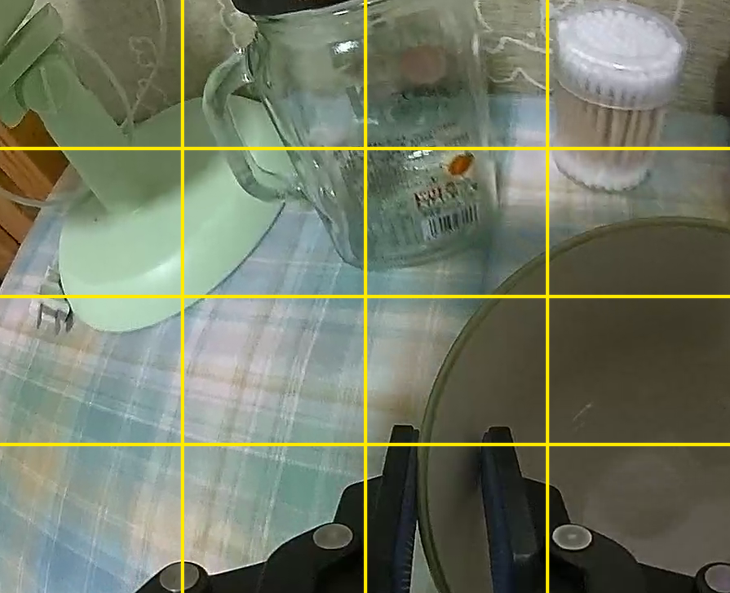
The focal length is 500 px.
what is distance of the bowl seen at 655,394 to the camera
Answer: 12.8 centimeters.
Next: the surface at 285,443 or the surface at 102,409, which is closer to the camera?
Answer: The surface at 285,443.
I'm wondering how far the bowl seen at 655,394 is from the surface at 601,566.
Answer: 8.2 centimeters.
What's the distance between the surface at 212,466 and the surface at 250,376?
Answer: 4.3 centimeters.
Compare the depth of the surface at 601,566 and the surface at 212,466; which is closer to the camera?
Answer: The surface at 601,566.
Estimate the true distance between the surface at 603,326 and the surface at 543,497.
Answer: 6.0 centimeters.
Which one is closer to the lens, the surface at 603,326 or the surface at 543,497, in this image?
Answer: The surface at 543,497.
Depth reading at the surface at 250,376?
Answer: 21.8 centimeters.
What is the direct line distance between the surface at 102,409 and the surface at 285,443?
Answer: 11.2 centimeters.
